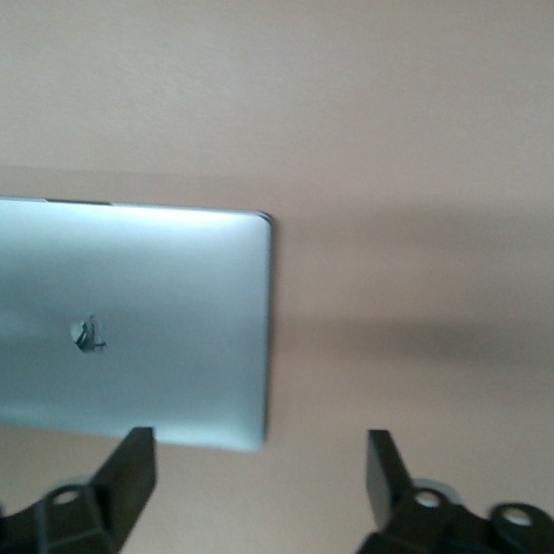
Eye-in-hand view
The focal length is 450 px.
Input: how to center the jaws on the laptop seen at column 94, row 317? left or right, up or down, how much
Output: Left 15.4 cm; up 0.6 cm
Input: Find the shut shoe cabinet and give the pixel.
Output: Not in this picture
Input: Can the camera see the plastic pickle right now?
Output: No
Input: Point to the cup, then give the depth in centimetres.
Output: Not in frame
